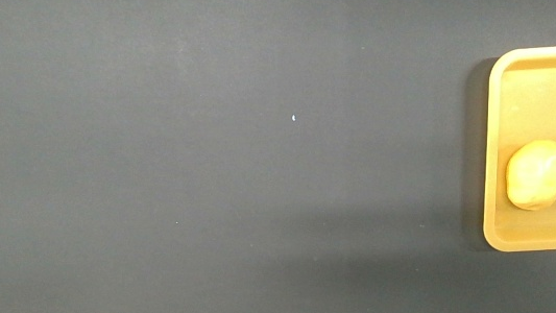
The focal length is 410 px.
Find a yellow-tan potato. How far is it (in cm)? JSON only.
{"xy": [536, 174], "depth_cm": 50.0}
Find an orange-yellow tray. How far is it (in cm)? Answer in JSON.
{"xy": [492, 146], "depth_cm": 51.9}
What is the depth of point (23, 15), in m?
0.522
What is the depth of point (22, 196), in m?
0.571
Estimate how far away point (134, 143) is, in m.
0.553
